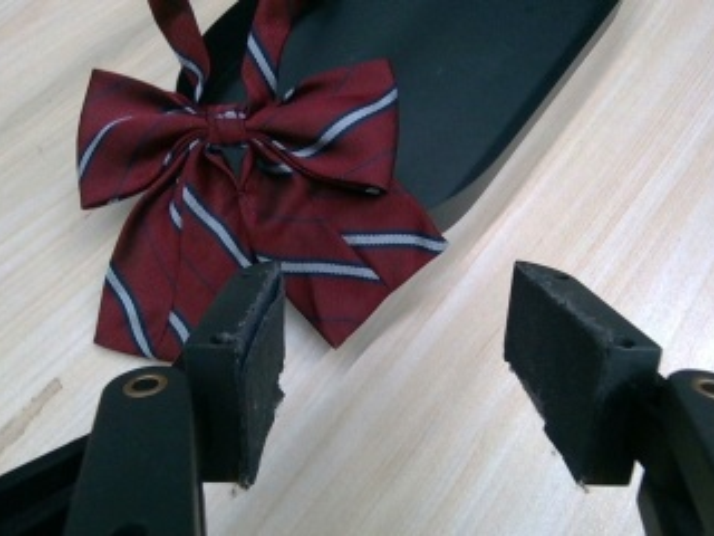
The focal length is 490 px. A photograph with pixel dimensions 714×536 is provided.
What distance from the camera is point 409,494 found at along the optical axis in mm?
175

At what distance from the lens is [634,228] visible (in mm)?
219

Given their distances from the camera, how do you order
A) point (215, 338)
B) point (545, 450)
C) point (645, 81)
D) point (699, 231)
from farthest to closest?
point (645, 81) → point (699, 231) → point (545, 450) → point (215, 338)

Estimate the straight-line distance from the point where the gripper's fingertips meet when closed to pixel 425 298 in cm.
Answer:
9.6

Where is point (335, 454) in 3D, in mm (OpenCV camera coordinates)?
(-8, 70, 181)

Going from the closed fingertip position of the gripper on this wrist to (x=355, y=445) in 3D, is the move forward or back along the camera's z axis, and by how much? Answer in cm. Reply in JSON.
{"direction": "forward", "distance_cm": 6.9}

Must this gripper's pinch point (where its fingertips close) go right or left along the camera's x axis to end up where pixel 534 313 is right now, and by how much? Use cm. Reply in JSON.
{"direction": "right", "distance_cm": 2.5}

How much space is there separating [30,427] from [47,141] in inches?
5.76

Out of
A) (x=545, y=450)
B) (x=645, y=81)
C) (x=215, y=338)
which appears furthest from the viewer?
(x=645, y=81)

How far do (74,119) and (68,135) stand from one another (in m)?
0.01

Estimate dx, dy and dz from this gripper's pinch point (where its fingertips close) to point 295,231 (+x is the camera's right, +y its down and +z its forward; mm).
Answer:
(-32, -22, 71)

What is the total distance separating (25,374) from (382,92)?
7.24 inches

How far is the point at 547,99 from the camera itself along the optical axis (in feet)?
0.80

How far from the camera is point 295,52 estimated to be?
269 millimetres

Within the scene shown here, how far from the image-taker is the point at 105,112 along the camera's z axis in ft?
0.63

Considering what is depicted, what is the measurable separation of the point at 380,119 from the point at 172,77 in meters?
0.15

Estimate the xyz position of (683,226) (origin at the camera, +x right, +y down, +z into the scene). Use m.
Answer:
(0.149, -0.019, 0.219)

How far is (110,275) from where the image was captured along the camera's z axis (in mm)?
192

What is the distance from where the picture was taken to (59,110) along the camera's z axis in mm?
259

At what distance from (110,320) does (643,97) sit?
28.0 centimetres

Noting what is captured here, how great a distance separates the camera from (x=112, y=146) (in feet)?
0.62

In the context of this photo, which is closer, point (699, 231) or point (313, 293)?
point (313, 293)

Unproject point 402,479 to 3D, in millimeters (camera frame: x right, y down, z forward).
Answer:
(17, 77, 177)

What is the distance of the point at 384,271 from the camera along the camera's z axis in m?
0.19
